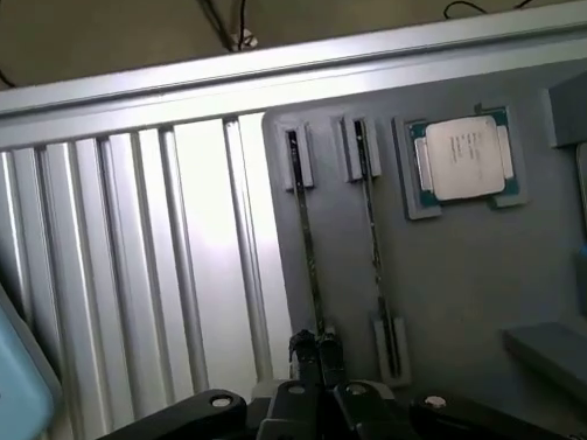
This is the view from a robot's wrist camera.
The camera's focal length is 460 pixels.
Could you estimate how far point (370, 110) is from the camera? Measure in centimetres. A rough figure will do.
26 cm
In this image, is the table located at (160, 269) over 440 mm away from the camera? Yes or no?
no
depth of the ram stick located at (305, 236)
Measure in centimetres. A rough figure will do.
26 cm
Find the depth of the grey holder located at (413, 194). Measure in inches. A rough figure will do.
10 in
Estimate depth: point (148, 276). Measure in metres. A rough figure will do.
0.27 m
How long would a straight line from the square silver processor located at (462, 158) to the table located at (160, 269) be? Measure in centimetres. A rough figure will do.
18 cm
